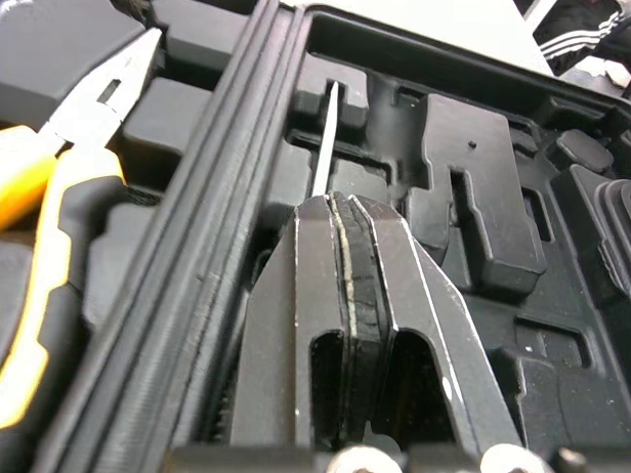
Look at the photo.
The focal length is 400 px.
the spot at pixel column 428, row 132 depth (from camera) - 0.17 metres.
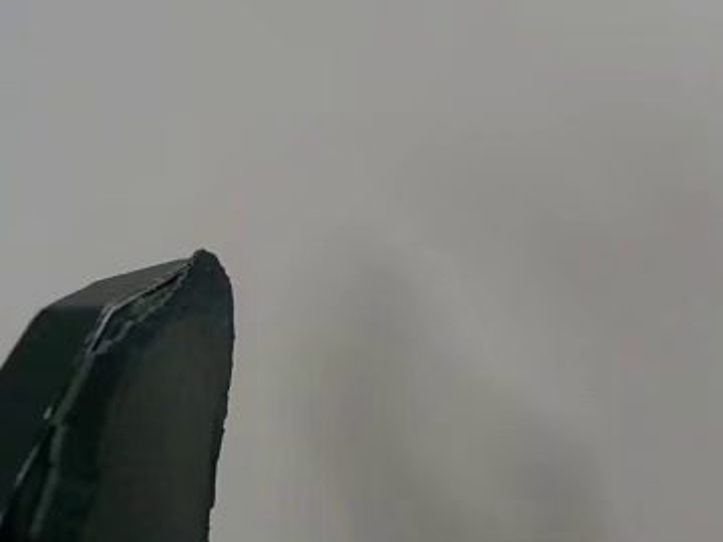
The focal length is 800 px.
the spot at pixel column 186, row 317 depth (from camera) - 0.08 metres.
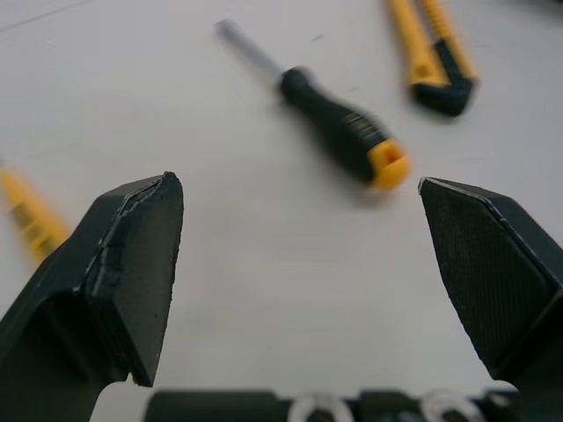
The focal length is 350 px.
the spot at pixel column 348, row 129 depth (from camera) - 0.18 metres.
